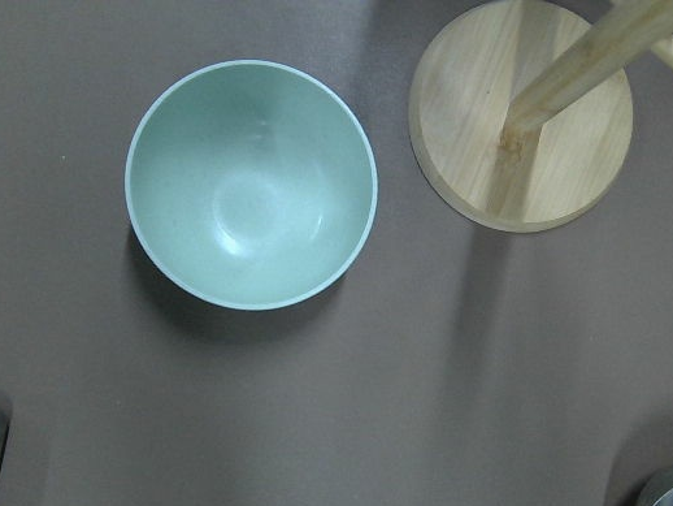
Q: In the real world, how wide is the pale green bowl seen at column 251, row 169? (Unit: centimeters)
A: 13.3 cm
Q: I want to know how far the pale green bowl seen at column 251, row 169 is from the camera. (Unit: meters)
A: 0.367 m
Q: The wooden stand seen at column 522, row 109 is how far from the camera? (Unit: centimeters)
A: 36.3 cm
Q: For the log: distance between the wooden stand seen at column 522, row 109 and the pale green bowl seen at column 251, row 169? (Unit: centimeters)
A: 16.8 cm
